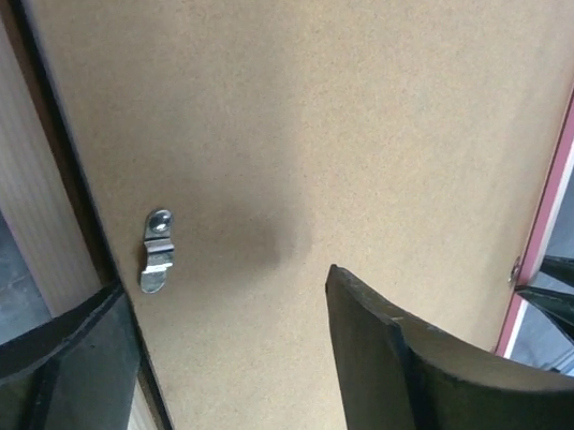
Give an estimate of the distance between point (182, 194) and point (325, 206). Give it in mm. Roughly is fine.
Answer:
67 mm
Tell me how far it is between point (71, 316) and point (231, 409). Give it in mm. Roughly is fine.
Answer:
122 mm
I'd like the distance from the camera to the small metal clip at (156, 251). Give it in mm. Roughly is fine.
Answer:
140 mm
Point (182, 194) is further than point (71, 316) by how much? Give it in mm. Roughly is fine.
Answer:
42 mm
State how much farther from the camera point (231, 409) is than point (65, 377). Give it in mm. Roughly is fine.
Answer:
122 mm
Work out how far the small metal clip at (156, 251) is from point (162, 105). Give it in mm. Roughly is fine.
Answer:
44 mm
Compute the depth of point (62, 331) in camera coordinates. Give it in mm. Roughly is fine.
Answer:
89 mm
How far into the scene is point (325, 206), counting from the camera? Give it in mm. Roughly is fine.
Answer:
188 mm
